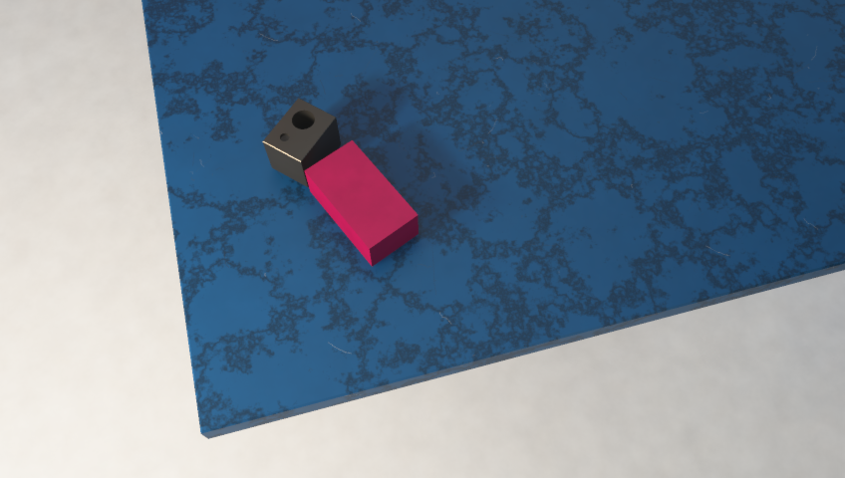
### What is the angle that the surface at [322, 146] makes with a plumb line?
0°

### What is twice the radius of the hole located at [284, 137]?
1 centimetre

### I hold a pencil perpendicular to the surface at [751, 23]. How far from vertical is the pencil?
0°

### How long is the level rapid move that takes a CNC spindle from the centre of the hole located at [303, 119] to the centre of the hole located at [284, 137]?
3 centimetres

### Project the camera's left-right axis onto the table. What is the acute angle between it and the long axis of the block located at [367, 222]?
52°

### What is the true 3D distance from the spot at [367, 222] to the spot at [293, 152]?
11 centimetres

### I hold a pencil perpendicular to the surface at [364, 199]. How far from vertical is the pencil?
0°

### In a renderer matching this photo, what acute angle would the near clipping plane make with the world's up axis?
65°

